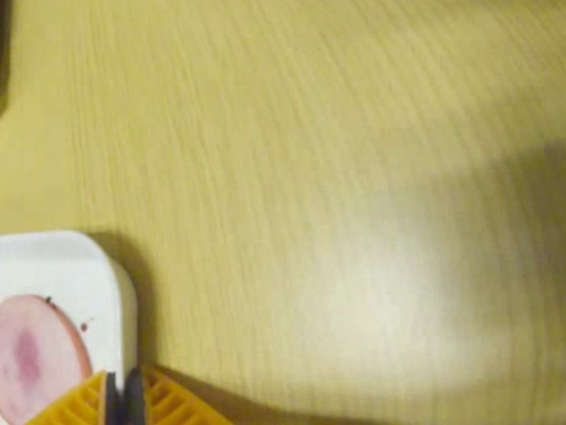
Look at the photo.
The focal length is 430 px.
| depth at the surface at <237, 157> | 0.140 metres |
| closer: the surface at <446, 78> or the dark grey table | Not in this picture |
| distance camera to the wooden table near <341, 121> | 0.126 metres |
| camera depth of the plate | 0.179 metres |
